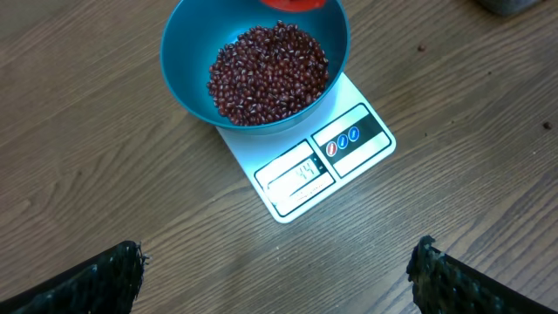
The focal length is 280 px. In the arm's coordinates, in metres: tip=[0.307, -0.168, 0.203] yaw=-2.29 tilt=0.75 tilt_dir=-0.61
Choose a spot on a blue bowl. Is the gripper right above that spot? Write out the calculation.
Blue bowl: pixel (206, 23)
Where the gripper would land: (298, 248)
Error right in the image ≈ -0.091 m
Error up in the image ≈ 0.224 m
Image right, in the arm's axes = (cos(yaw), sin(yaw)) = (cos(-2.29), sin(-2.29)) = (-0.659, -0.752)
Image up, in the arm's axes = (-sin(yaw), cos(yaw)) = (0.752, -0.659)
Move = error right × image right + error up × image up = -0.091 × (-0.659, -0.752) + 0.224 × (0.752, -0.659) = (0.228, -0.079) m
New position = tip + move = (0.307, -0.168) + (0.228, -0.079) = (0.535, -0.247) m
Length of the move = √(0.228² + (-0.079)²) = 0.241 m
Lined up (within 0.02 m)? 0.241 ≥ 0.02, so no
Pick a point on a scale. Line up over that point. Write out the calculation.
Scale: pixel (299, 161)
Where the gripper would land: (298, 248)
Error right in the image ≈ 0.002 m
Error up in the image ≈ 0.087 m
Image right, in the arm's axes = (cos(yaw), sin(yaw)) = (cos(-2.29), sin(-2.29)) = (-0.659, -0.752)
Image up, in the arm's axes = (-sin(yaw), cos(yaw)) = (0.752, -0.659)
Move = error right × image right + error up × image up = 0.002 × (-0.659, -0.752) + 0.087 × (0.752, -0.659) = (0.064, -0.059) m
New position = tip + move = (0.307, -0.168) + (0.064, -0.059) = (0.371, -0.227) m
Length of the move = √(0.064² + (-0.059)²) = 0.087 m
Lined up already (within 0.02 m)? 0.087 ≥ 0.02, so no
